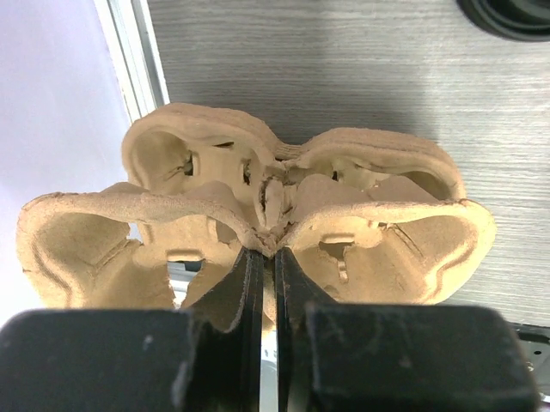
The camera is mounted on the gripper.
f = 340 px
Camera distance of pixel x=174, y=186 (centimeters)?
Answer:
Its depth is about 24.2 cm.
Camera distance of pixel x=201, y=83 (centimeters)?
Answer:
Its depth is about 24.5 cm.
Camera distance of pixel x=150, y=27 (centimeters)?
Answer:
Its depth is about 23.1 cm.
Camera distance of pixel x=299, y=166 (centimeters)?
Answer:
Its depth is about 20.0 cm.
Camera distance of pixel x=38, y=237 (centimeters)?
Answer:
Its depth is about 13.1 cm.
